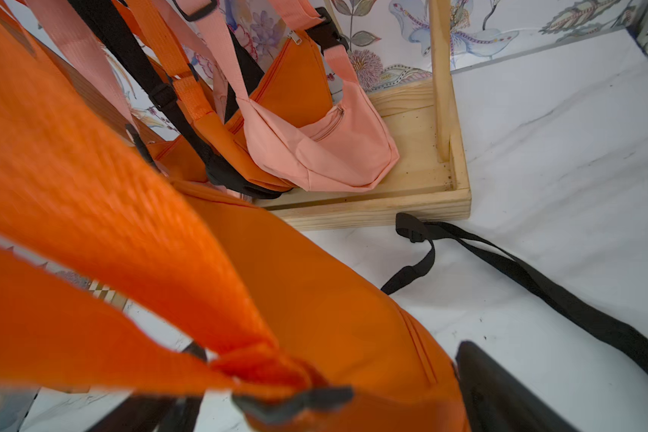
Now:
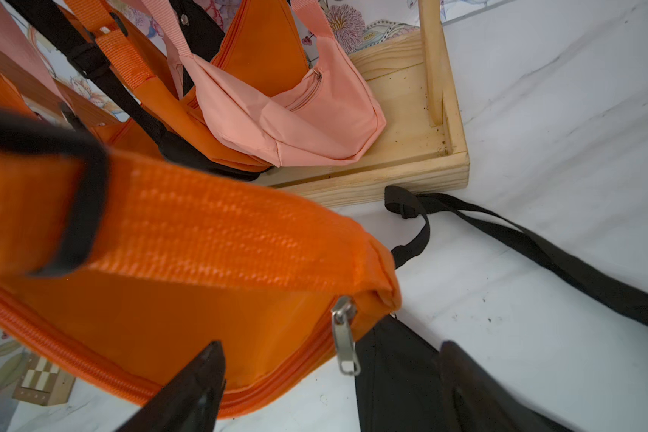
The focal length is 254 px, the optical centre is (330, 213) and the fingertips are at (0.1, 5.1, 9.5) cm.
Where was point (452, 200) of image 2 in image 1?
[456, 229]
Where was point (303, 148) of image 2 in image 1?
[328, 176]
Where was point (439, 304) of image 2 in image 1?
[441, 321]
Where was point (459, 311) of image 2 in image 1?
[458, 328]
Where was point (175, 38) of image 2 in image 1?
[237, 85]
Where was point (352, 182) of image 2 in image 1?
[367, 207]
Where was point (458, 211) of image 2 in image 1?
[460, 239]
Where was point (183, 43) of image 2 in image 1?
[242, 89]
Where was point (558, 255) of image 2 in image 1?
[546, 284]
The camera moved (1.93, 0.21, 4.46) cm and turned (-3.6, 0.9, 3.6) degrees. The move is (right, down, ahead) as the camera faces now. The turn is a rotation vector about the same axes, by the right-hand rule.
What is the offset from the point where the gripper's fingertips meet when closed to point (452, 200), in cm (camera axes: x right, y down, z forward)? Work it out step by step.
In image 1: (456, 229)
Lens distortion: small
Corrected for the turn = (456, 229) rotated by (3.6, -0.9, -3.6) degrees = (451, 205)
Shift in y = 205 - 200 = 5 px, too small to triangulate
Estimated depth ≈ 30.8 cm
Right of the camera = (x - centre x) * depth / focal length = (452 - 330) * 30.8 / 254 = 14.8 cm
Down from the camera = (y - centre y) * depth / focal length = (200 - 213) * 30.8 / 254 = -1.6 cm
From the fingertips = (right, down, depth) - fingertips = (14.8, -1.6, 30.8) - (0.1, 5.1, 9.5) = (14.7, -6.7, 21.3) cm
If I closed now, would that point be between the fingertips? no
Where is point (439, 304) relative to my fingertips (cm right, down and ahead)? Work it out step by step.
In image 1: (441, 321)
Lens distortion: small
Corrected for the turn = (441, 321) rotated by (3.6, -0.9, -3.6) degrees = (440, 295)
Shift in y = 295 - 304 = -9 px, too small to triangulate
Estimated depth ≈ 28.3 cm
Right of the camera ≈ 12.2 cm
Down from the camera ≈ 9.4 cm
From the fingertips = (right, down, depth) - fingertips = (12.2, 9.4, 28.3) - (0.1, 5.1, 9.5) = (12.1, 4.3, 18.8) cm
If I closed now, would that point be between the fingertips? no
